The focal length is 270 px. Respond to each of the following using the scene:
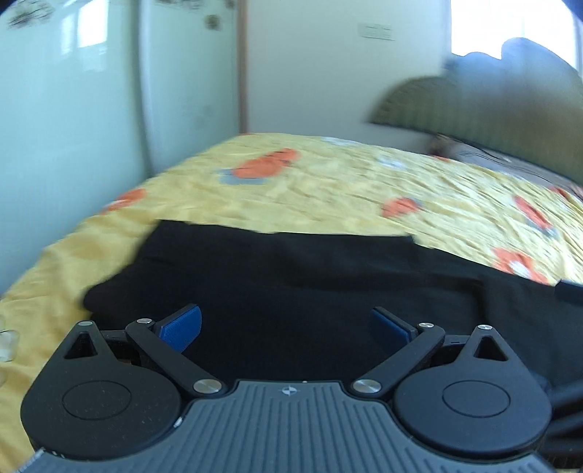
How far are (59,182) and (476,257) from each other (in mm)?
943

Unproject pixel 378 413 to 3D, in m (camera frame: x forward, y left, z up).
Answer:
(0.051, -0.021, -0.038)

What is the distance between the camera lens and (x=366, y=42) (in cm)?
111.9

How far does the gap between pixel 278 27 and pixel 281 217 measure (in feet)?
4.787

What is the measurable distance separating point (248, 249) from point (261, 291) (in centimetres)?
6.1

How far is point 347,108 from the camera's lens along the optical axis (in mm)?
1357

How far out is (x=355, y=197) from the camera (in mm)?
416

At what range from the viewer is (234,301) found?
0.214 meters

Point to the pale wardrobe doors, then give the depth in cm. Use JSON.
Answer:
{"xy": [91, 91], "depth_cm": 55.5}

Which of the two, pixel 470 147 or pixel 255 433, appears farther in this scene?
pixel 470 147

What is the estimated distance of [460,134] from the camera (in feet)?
3.935

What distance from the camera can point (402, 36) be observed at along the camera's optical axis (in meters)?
1.043

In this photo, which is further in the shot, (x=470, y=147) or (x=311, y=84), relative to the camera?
(x=311, y=84)

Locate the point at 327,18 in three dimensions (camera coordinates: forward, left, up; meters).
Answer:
(1.090, -0.217, 1.240)

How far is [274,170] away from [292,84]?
3.834 ft

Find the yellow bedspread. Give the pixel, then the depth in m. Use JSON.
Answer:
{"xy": [346, 189], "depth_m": 0.437}

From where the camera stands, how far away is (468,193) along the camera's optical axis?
467 mm

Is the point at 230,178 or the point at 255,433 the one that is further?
the point at 230,178

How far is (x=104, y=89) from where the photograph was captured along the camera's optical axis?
23.63 inches

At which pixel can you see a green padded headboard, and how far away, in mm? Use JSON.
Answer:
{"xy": [492, 112], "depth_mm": 1060}
